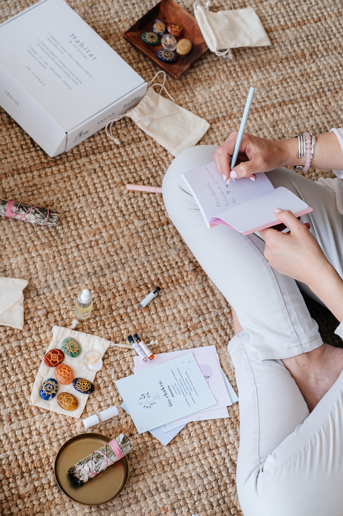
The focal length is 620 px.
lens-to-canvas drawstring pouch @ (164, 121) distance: 119.6 cm.
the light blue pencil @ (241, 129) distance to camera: 89.2 cm.
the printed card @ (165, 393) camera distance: 101.5 cm.
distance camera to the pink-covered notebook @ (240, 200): 93.4 cm.
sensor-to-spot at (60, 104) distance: 107.6 cm.
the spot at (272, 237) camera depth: 89.5 cm.
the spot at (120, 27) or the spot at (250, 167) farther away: The spot at (120, 27).
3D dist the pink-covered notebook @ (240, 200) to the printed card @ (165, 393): 33.8 cm.
